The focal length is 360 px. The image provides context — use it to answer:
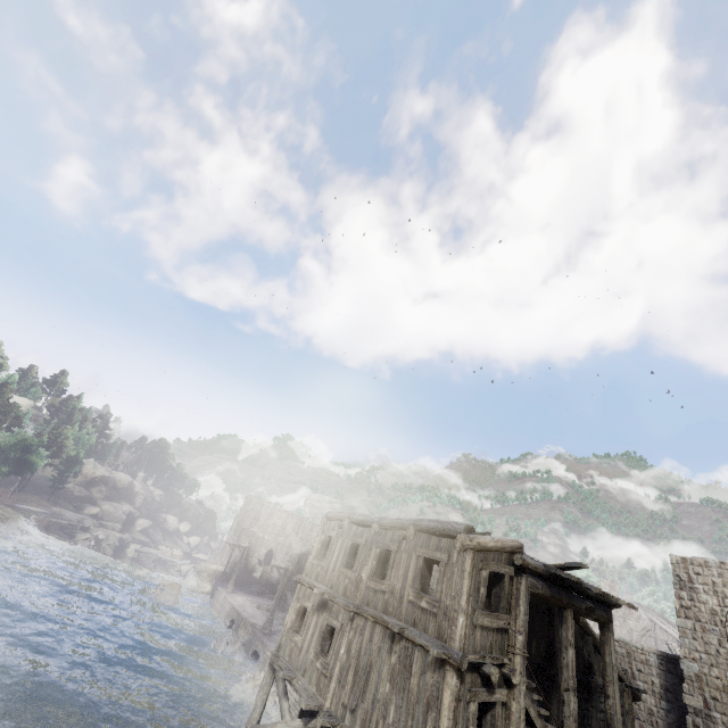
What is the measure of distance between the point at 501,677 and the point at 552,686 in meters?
5.48

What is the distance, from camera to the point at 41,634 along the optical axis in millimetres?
22609

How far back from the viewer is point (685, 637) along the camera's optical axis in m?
17.8

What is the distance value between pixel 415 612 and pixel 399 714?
219 centimetres

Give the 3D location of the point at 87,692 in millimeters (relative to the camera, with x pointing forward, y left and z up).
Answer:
(17984, 13685, -16214)

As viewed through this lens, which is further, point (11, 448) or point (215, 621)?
point (11, 448)

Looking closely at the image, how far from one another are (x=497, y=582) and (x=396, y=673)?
3.67 m

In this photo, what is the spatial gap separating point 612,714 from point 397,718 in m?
7.10

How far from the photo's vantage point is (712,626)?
17.2 m

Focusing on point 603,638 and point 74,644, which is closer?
point 603,638

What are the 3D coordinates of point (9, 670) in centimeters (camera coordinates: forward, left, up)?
(1778, 1731, -1498)

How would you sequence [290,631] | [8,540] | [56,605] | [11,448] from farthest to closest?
[11,448] > [8,540] > [56,605] > [290,631]

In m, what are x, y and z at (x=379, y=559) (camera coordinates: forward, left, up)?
(12.73, -0.54, -6.82)

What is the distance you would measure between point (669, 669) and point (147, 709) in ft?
86.8

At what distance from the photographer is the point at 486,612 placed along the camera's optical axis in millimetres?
9641

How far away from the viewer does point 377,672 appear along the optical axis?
1029 centimetres

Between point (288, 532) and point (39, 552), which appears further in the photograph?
point (288, 532)

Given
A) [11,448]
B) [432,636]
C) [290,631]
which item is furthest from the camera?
[11,448]

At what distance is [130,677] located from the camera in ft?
67.6

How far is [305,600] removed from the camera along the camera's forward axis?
1494cm

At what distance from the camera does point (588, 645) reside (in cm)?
1430

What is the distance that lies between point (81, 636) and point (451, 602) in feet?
91.8

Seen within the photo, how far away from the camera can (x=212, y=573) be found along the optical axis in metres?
52.1
